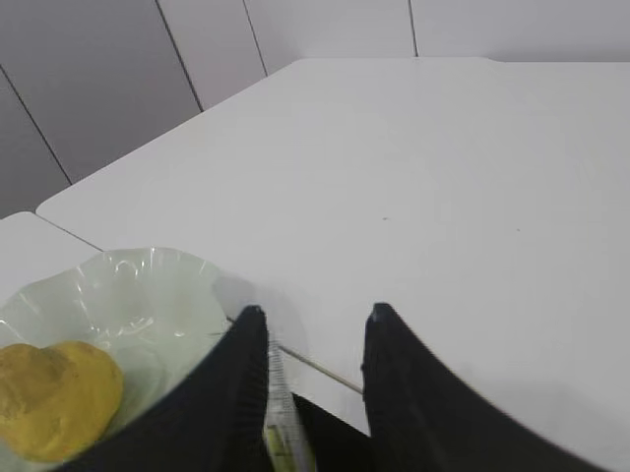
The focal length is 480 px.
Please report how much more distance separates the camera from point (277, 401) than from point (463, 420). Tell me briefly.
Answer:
My estimate is 4.2 in.
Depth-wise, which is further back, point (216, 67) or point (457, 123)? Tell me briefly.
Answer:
Point (216, 67) lies farther out.
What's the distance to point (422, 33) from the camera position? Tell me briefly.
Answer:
Roughly 32.4 in from the viewpoint.
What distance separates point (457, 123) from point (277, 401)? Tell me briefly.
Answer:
approx 19.4 in
